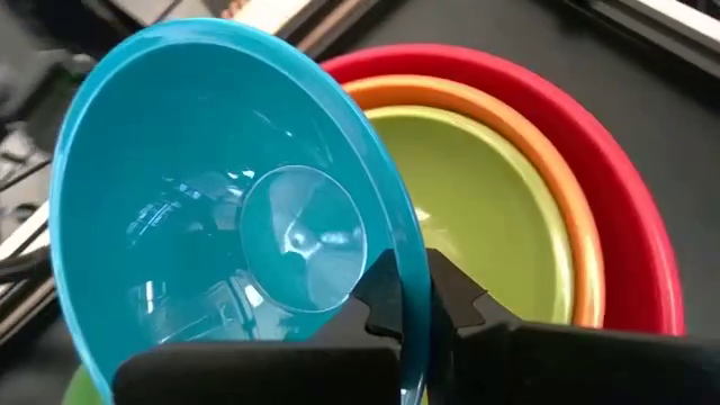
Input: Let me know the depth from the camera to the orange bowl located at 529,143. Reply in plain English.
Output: The depth of the orange bowl located at 529,143 is 0.193 m.
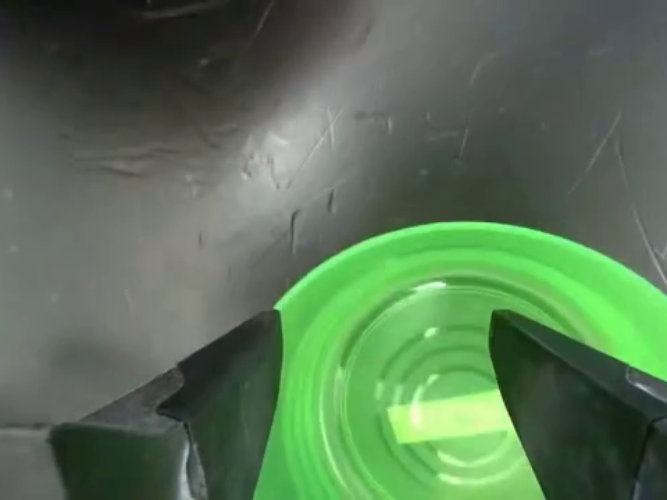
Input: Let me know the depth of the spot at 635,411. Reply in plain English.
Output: The depth of the spot at 635,411 is 0.059 m.
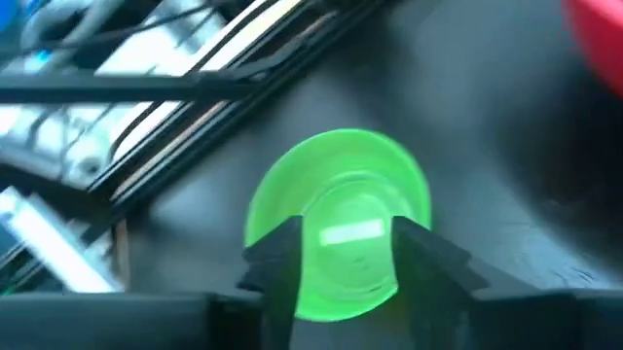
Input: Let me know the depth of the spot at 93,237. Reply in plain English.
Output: The depth of the spot at 93,237 is 0.375 m.
